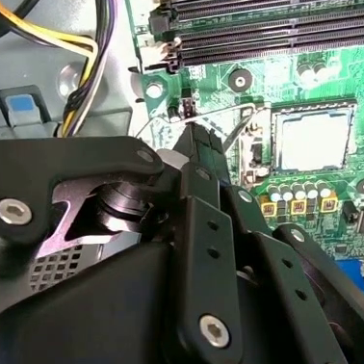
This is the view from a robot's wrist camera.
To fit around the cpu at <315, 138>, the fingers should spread 4 centimetres.
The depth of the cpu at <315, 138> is 21 centimetres.
